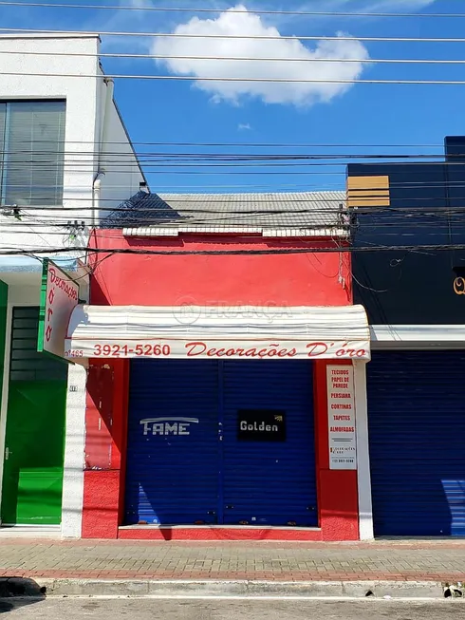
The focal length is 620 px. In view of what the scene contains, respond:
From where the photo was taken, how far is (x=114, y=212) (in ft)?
39.2

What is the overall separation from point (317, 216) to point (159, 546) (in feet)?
21.2

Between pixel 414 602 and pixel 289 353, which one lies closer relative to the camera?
pixel 414 602

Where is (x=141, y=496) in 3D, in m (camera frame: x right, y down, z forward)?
(-1.54, 3.16, 10.48)

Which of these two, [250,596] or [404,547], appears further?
[404,547]

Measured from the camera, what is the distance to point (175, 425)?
10.7 metres

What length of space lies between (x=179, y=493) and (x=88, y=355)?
3005mm

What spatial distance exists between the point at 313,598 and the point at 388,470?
3731 mm

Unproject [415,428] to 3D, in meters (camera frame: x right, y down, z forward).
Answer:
(3.15, 2.05, 10.63)

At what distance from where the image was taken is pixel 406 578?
763 cm

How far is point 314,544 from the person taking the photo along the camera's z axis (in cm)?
980

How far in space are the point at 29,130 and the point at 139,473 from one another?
641 cm

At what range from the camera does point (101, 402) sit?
10.4 meters

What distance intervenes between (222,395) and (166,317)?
6.20 ft

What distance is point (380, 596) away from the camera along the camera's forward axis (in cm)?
734

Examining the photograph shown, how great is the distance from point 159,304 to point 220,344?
6.01 feet

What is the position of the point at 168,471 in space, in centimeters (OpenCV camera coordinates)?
(-110, 277, 1055)

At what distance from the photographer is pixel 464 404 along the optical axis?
10688 millimetres

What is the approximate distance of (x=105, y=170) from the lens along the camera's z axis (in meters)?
11.7

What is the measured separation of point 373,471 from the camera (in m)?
10.5
